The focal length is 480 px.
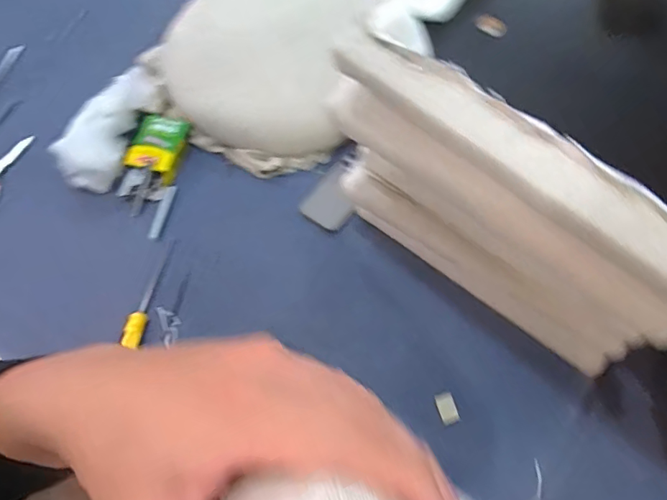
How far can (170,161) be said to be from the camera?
0.857m

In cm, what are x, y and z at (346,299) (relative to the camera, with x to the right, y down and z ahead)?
(2.3, 8.5, 81.3)

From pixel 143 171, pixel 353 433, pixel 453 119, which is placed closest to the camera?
pixel 353 433

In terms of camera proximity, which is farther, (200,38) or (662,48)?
(200,38)

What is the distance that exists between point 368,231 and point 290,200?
5.82 inches

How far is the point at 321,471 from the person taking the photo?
175mm

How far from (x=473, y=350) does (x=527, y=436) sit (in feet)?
0.451

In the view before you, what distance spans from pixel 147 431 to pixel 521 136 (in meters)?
0.383

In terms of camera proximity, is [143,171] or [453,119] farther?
[143,171]

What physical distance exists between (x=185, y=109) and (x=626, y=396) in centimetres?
89.6

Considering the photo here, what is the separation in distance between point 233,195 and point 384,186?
304 millimetres

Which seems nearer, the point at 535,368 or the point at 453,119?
the point at 453,119

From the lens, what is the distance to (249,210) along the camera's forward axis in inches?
33.27

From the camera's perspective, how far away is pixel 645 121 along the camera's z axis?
448mm

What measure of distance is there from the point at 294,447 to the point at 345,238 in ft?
2.127

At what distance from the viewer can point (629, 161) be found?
45.5 centimetres

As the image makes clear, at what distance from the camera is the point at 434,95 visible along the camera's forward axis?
450 millimetres

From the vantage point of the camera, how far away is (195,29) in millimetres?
973

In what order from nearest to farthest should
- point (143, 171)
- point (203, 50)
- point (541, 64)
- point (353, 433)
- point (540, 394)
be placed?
point (353, 433)
point (541, 64)
point (540, 394)
point (143, 171)
point (203, 50)

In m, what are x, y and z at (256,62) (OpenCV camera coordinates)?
(-0.141, -0.346, 0.894)

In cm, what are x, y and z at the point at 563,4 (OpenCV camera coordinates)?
(23.7, -25.3, 48.3)

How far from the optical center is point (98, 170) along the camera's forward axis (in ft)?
2.792

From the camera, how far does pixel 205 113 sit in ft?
3.026
